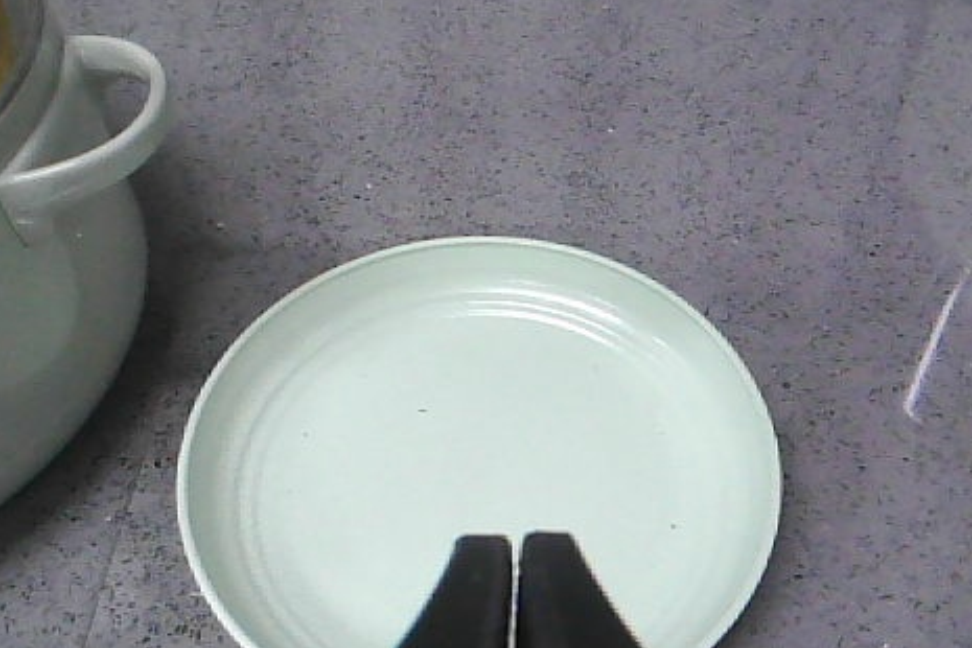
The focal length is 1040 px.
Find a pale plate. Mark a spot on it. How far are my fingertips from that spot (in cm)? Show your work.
Where the fingertips would meet: pixel (520, 611), depth ≈ 12.0 cm
Pale plate: pixel (446, 389), depth ≈ 38.6 cm
Ahead = object depth - fingertip depth = 38.6 - 12.0 = 26.6 cm
Right of the fingertips ≈ -2.7 cm
Down from the fingertips ≈ -1.6 cm
Straight-line distance = √(ahead² + right² + down²) = √(26.6² + (-2.7)² + (-1.6)²) = 26.8 cm
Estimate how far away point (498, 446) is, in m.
0.371
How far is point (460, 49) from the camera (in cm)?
54.9
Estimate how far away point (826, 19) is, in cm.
57.2
